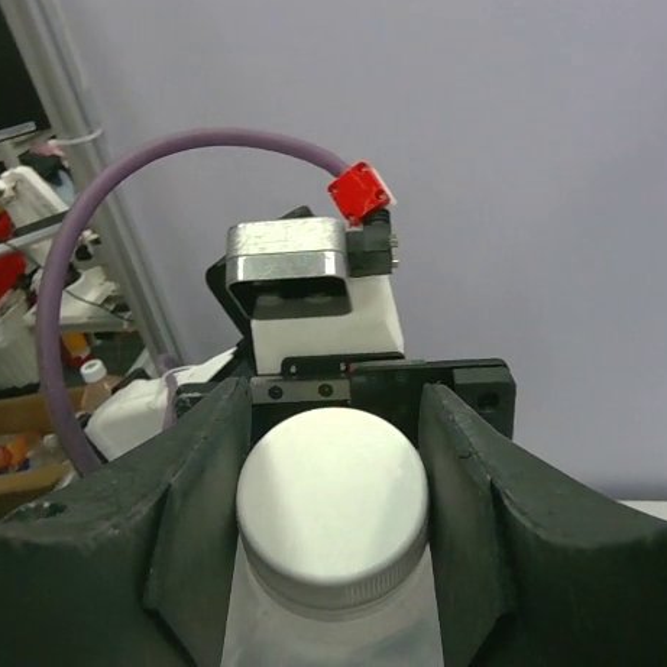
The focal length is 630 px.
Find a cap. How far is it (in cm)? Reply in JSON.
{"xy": [332, 486], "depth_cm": 12.4}
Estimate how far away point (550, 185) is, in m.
0.580
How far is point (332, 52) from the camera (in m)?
0.544
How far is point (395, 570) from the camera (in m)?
0.120
